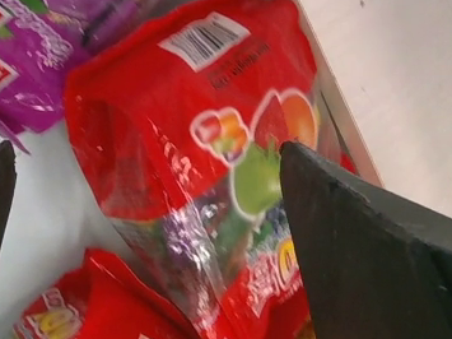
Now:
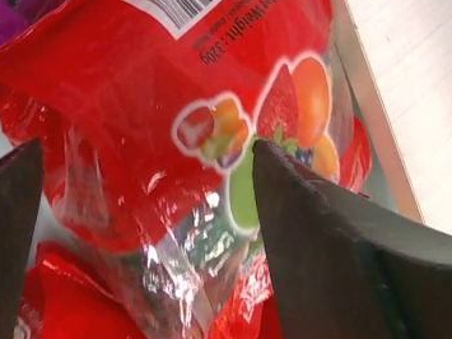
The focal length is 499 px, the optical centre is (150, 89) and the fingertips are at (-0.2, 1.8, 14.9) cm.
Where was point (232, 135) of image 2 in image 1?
[234, 138]
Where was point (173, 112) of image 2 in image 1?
[192, 117]
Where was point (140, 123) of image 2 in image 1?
[169, 123]
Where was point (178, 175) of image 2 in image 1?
[196, 161]
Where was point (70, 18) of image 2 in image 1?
[122, 54]
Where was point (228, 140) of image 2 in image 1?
[232, 141]
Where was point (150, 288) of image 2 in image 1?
[174, 249]
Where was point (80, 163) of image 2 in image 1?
[126, 153]
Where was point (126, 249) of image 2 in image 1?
[157, 216]
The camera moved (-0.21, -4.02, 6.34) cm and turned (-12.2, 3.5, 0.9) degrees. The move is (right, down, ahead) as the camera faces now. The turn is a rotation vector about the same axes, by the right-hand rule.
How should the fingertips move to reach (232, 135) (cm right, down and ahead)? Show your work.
In image 1: (234, 138)
Lens distortion: small
Without the rotation = (234, 138) rotated by (12.2, -3.5, -0.9) degrees = (203, 30)
Disparity in y = 30 − 135 = -105 px
Pixels from centre = 30 − 89 = -59 px
Depth = (focal length × move down − pixels from centre × move ahead) / disparity = (499 × (-4.02) − (-59) × 6.34) / (-105) = (-2005.98 − (-374.06)) / (-105) = -1631.92 / (-105) = 15.5 cm
Right of the camera = (x − centre x) × depth / focal length = (232 − 150) × 15.5 / 499 = 2.5 cm
Down from the camera = (y − centre y) × depth / focal length = (135 − 89) × 15.5 / 499 = 1.4 cm
Offset = (right, down, depth) − fingertips = (2.5, 1.4, 15.5) − (-0.2, 1.8, 14.9) = (2.7, -0.4, 0.6) cm
Between the fingers? maybe
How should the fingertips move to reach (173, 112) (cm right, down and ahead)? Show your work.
In image 1: (192, 117)
Lens distortion: small
Without the rotation = (192, 117) rotated by (12.2, -3.5, -0.9) degrees = (161, 10)
Disparity in y = 10 − 112 = -102 px
Pixels from centre = 10 − 89 = -79 px
Depth = (focal length × move down − pixels from centre × move ahead) / disparity = (499 × (-4.02) − (-79) × 6.34) / (-102) = (-2005.98 − (-500.86)) / (-102) = -1505.12 / (-102) = 14.8 cm
Right of the camera = (x − centre x) × depth / focal length = (173 − 150) × 14.8 / 499 = 0.7 cm
Down from the camera = (y − centre y) × depth / focal length = (112 − 89) × 14.8 / 499 = 0.7 cm
Offset = (right, down, depth) − fingertips = (0.7, 0.7, 14.8) − (-0.2, 1.8, 14.9) = (0.9, -1.1, -0.1) cm
Between the fingers? maybe
